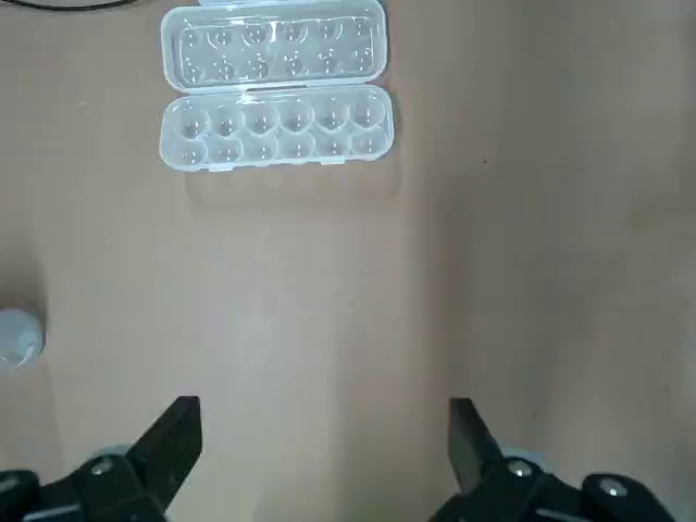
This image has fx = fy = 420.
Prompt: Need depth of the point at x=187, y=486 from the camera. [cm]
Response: 66.0 cm

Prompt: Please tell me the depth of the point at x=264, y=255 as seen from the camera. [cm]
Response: 61.7 cm

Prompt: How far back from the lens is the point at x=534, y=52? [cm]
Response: 57.9 cm

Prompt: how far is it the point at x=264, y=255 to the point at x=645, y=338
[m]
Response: 0.576 m

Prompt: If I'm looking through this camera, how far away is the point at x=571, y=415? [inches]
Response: 25.0 in

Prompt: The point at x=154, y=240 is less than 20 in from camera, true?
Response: nope

